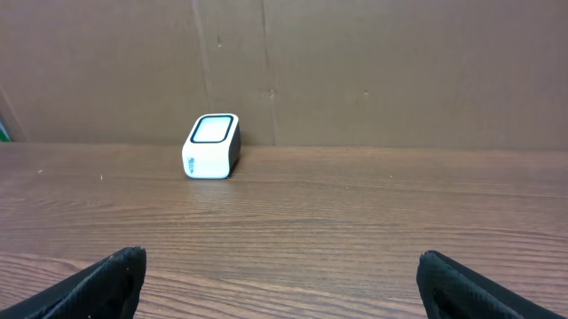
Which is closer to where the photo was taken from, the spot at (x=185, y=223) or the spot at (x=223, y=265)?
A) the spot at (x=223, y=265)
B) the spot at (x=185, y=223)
A
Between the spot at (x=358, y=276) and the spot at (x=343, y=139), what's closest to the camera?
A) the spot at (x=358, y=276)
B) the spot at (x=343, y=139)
A
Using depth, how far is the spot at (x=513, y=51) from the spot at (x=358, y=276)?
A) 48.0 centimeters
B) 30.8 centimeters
A
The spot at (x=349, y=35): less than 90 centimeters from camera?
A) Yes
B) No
A
